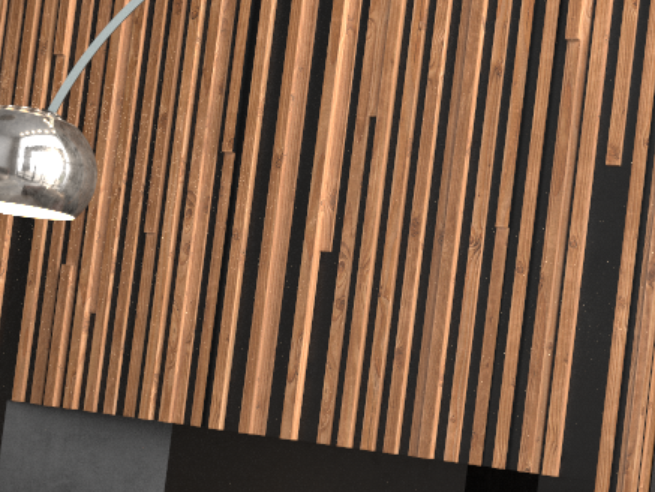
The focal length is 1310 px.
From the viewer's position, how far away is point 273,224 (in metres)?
4.50

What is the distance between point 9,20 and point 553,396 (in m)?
2.67

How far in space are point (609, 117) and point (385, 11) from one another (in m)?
0.88

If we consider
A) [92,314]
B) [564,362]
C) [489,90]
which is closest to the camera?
[564,362]

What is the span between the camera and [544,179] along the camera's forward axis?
4.05 metres

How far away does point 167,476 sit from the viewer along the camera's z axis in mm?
5152

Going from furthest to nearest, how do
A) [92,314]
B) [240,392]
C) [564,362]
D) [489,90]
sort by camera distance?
1. [92,314]
2. [240,392]
3. [489,90]
4. [564,362]

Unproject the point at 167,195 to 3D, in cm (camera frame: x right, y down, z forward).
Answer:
(-56, -17, 475)

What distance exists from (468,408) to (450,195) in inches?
26.7

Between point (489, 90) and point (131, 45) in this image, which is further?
point (131, 45)

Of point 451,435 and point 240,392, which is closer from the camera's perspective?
point 451,435

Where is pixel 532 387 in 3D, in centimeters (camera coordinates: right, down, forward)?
(62, 43, 394)

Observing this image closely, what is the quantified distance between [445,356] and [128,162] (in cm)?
147

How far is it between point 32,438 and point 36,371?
29 cm

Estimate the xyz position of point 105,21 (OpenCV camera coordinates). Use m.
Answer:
(-0.80, -0.81, 5.02)

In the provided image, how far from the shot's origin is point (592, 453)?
3.83m

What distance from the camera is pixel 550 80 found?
4.08 meters

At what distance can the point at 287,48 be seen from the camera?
15.0 ft

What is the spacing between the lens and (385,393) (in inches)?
166

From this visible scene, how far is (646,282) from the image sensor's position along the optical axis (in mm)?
3814

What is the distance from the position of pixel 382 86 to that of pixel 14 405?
188cm

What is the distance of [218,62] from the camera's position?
187 inches

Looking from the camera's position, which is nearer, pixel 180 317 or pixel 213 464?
pixel 180 317
